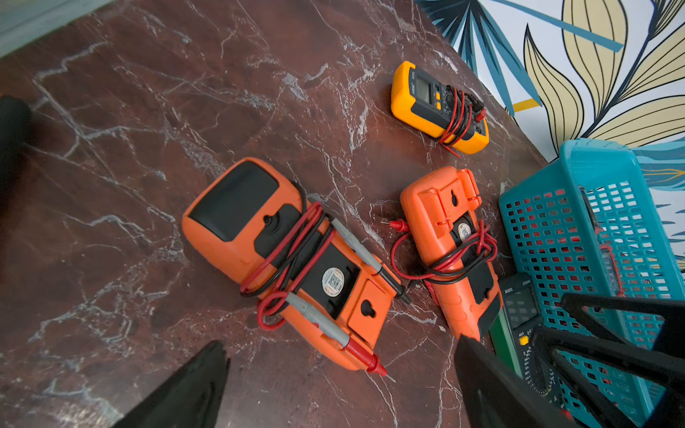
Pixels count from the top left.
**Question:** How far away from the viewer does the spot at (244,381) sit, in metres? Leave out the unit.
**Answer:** 0.180

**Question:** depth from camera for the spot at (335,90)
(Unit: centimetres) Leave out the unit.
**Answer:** 27.8

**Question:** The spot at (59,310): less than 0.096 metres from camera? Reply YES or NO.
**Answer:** NO

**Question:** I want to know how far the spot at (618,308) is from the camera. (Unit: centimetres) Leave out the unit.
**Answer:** 20.7

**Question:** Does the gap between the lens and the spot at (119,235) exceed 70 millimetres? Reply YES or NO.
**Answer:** YES

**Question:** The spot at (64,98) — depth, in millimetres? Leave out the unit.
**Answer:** 169

